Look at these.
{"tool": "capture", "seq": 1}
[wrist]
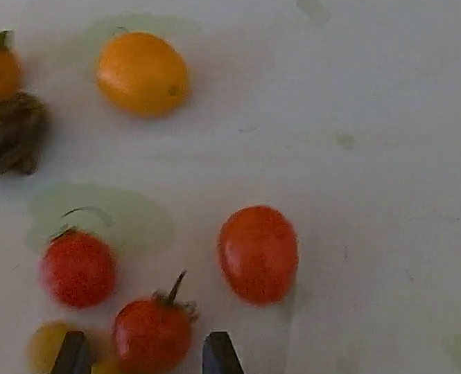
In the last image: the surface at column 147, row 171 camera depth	170 millimetres
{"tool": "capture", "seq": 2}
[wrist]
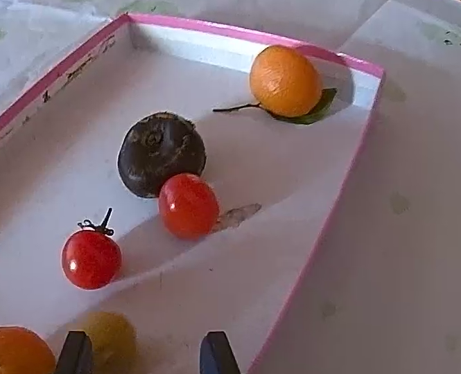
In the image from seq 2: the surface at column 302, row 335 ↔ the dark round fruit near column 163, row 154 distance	102 millimetres
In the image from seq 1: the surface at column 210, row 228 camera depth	155 millimetres
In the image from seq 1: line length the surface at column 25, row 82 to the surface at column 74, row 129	52 millimetres
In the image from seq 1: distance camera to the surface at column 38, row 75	207 millimetres
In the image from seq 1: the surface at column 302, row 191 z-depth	153 millimetres
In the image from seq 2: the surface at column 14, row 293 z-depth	178 millimetres
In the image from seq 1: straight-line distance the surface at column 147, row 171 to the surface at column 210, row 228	37 millimetres
